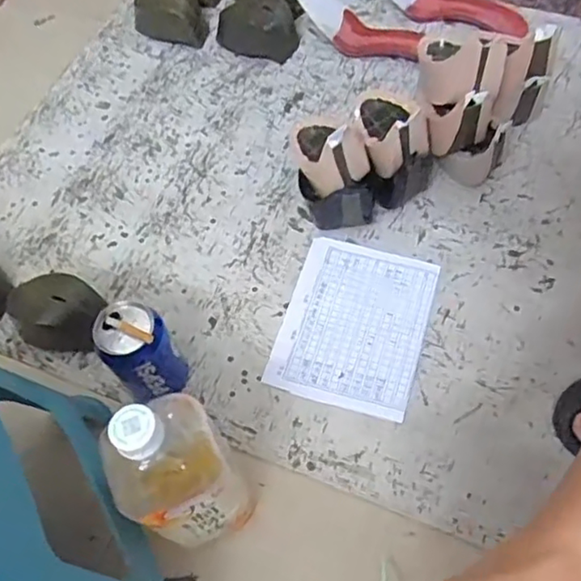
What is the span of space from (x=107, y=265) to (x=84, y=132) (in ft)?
0.740

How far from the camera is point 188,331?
66.1cm

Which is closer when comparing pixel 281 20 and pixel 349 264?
pixel 349 264

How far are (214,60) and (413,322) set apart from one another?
1.631 ft

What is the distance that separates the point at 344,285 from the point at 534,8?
1.819 ft

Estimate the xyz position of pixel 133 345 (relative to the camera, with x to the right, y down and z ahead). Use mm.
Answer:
(-137, 49, 526)

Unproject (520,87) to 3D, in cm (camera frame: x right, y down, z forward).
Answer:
(26.4, -23.2, 68.7)

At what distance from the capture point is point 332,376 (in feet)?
2.017

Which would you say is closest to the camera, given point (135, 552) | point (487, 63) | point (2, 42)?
point (135, 552)

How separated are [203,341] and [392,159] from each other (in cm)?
28.3

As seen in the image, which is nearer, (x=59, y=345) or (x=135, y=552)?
(x=135, y=552)

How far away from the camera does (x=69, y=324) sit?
1.980ft

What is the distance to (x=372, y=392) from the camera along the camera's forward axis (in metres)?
0.602

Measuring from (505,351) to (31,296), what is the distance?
0.492 m

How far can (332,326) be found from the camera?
645mm

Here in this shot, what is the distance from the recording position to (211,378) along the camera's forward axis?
0.629 meters

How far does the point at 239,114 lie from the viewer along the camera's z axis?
2.688 feet

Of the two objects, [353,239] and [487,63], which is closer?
[487,63]

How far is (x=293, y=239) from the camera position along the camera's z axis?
0.707 metres

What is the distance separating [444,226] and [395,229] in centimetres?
5.8

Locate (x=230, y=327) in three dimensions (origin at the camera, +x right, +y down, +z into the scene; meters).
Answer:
(-0.066, 0.041, 0.658)

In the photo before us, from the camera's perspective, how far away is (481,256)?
2.218ft

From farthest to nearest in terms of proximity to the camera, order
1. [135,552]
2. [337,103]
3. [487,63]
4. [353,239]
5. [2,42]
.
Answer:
[2,42] → [337,103] → [353,239] → [487,63] → [135,552]
